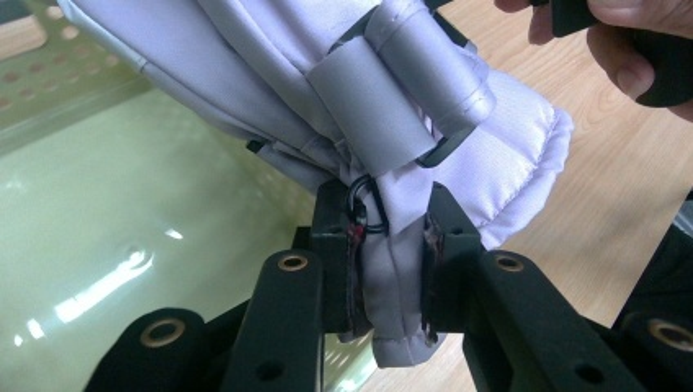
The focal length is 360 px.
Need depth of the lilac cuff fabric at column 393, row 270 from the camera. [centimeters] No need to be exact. Somewhere near 9 centimeters.
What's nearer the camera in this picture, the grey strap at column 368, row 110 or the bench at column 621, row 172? The grey strap, by the look of it.
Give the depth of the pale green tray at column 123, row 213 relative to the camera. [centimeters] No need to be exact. It's 25 centimeters away.
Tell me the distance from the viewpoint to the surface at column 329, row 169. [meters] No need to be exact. That's 0.10 meters.
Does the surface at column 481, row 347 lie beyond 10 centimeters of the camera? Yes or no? no
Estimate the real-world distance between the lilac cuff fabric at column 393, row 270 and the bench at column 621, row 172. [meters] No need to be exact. Just about 0.40 meters.
